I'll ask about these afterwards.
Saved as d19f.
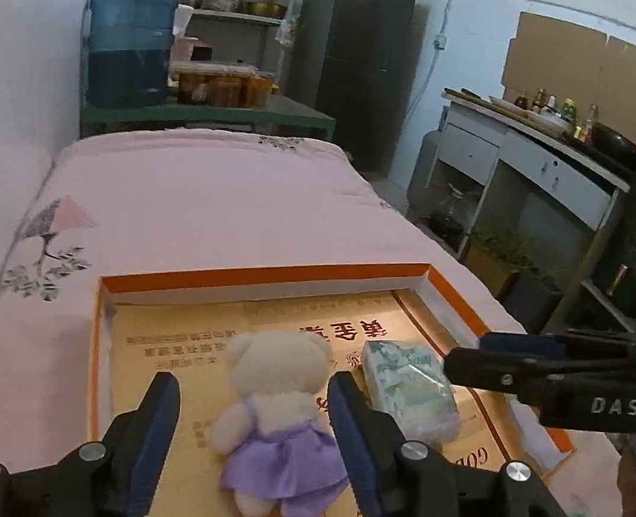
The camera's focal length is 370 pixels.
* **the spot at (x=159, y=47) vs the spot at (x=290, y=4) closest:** spot at (x=159, y=47)
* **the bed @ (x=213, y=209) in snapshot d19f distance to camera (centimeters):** 41.6
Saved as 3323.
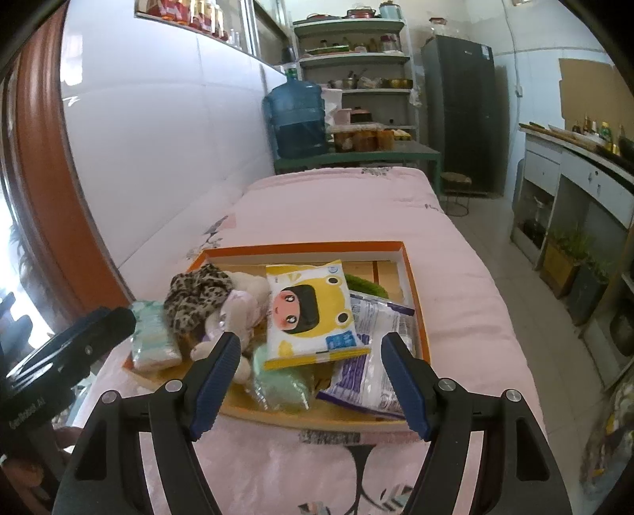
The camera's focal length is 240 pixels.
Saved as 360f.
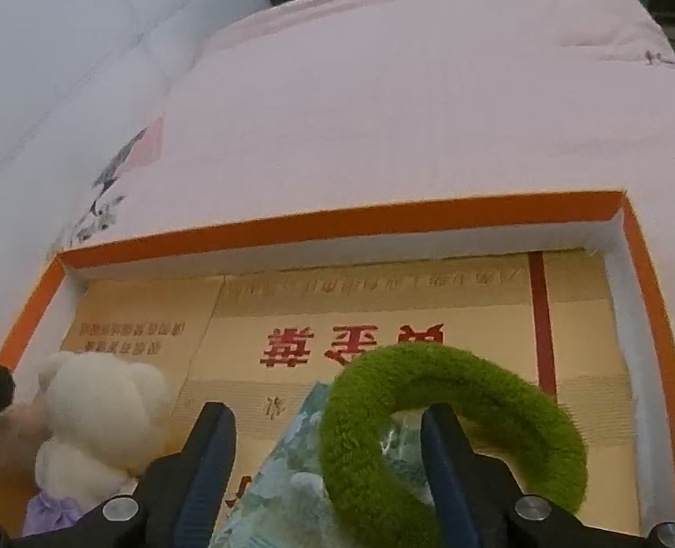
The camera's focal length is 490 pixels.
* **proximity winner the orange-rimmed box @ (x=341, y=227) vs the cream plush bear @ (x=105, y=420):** cream plush bear
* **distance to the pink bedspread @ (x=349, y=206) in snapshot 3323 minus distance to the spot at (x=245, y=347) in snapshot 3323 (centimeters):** 31.1
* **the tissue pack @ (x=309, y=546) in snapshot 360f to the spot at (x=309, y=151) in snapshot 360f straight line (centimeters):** 24.8
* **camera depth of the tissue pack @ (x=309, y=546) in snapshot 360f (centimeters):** 11.4
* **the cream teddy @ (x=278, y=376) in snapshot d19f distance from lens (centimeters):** 17.9
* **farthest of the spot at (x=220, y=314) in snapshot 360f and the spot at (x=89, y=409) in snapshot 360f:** spot at (x=220, y=314) in snapshot 360f
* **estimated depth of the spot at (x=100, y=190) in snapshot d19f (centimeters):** 40.2
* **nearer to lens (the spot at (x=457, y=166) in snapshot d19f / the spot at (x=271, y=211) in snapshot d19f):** spot at (x=271, y=211) in snapshot d19f
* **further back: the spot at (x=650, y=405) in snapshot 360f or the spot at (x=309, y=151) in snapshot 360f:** spot at (x=309, y=151) in snapshot 360f
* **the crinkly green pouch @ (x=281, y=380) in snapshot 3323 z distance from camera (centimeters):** 17.1
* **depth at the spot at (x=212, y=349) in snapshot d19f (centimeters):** 23.3
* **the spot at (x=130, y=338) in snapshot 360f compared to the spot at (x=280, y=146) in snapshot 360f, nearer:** spot at (x=130, y=338) in snapshot 360f
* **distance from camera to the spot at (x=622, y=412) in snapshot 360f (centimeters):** 13.7
